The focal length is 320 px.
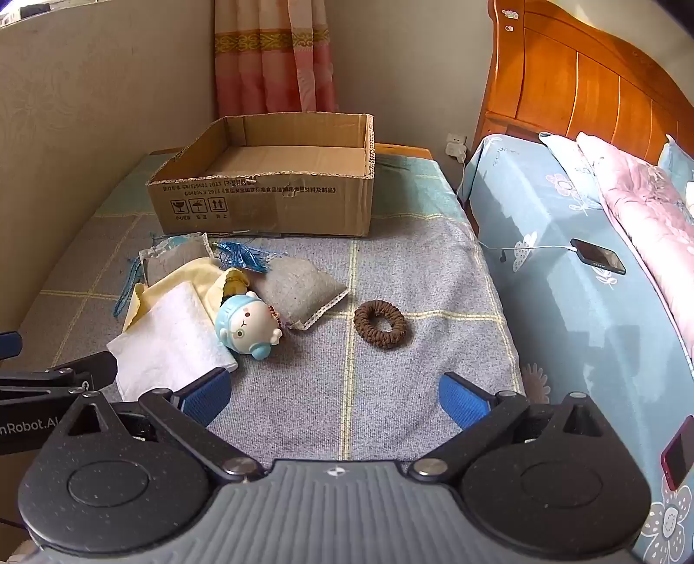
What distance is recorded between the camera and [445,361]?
0.834 feet

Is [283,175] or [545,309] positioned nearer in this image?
[283,175]

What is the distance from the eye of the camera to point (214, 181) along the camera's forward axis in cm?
29.7

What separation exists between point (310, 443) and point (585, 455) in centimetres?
19.0

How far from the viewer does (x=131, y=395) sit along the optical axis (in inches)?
8.15

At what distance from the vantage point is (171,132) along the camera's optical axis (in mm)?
610

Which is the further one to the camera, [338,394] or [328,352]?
[328,352]

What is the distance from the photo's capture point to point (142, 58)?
416 millimetres

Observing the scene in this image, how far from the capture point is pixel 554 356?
1.852ft

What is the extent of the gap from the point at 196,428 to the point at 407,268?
0.286 m

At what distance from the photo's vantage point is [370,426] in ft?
0.712

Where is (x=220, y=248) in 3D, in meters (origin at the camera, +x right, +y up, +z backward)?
(-0.125, 0.053, -0.331)

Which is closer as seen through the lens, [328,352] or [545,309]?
[328,352]

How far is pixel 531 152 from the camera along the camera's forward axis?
0.892 metres

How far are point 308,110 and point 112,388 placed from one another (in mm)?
908

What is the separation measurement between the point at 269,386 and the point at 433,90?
129.4 cm

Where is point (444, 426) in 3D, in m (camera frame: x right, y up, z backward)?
(0.080, -0.095, -0.217)

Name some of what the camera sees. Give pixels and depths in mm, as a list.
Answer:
- brown scrunchie [380,324]: 281 mm
- empty cardboard box [269,203]: 318 mm
- yellow cloth [185,273]: 276 mm
- white cloth [174,342]: 245 mm
- curtain [273,56]: 693 mm
- blue-white plush toy [247,326]: 229 mm
